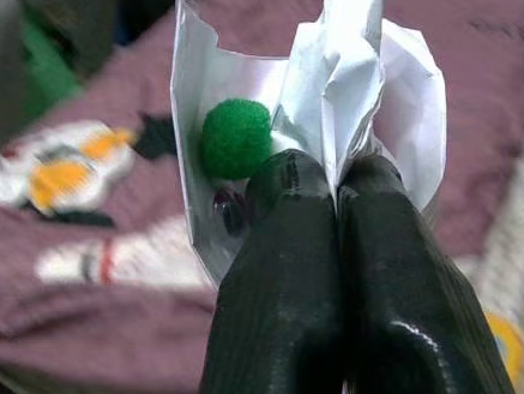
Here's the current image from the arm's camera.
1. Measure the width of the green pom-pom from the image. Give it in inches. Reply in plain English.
The width of the green pom-pom is 0.6 inches.
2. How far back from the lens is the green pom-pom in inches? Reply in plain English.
From where the picture was taken, the green pom-pom is about 4.1 inches away.
